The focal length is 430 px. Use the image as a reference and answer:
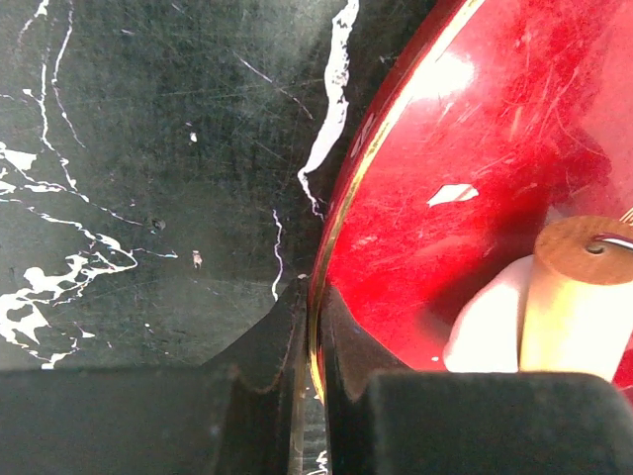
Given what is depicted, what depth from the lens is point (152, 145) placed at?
4.41 inches

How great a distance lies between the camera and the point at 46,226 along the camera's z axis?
124 mm

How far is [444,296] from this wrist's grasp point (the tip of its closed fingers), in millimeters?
52

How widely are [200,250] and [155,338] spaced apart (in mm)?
51

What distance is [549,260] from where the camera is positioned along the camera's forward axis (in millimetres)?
125

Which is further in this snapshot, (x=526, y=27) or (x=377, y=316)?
(x=377, y=316)

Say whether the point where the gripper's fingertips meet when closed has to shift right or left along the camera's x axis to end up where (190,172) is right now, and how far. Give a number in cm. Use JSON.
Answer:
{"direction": "left", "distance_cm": 3.4}

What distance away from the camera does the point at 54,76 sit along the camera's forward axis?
9.7cm

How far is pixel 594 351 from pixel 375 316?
0.072 meters

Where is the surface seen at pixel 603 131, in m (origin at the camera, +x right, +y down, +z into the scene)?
(0.086, -0.032, 0.126)

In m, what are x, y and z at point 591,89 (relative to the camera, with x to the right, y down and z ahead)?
(0.076, -0.041, 0.116)

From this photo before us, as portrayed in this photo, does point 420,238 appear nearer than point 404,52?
No

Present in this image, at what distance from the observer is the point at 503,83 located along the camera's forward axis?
4.30 inches

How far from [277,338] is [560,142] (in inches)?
3.96

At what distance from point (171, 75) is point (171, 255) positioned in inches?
2.33

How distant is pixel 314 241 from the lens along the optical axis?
0.470ft

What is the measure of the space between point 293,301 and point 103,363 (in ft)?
0.323

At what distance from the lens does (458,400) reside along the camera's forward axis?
3.2 centimetres

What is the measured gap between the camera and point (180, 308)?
156 mm

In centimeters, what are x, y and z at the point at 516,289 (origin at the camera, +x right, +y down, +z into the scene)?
(6.9, 1.8, 14.7)

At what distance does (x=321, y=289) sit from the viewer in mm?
122

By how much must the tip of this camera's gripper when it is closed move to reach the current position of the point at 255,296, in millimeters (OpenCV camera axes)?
(-21, 2, 8)

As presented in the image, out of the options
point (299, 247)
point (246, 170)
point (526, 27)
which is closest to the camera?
point (526, 27)

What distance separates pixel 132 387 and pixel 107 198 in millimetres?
101

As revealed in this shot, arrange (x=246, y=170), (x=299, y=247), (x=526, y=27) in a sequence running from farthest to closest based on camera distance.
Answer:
1. (x=299, y=247)
2. (x=246, y=170)
3. (x=526, y=27)

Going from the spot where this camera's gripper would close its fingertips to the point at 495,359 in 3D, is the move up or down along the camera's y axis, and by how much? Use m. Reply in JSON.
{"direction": "down", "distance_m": 0.025}

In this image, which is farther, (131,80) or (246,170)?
(246,170)
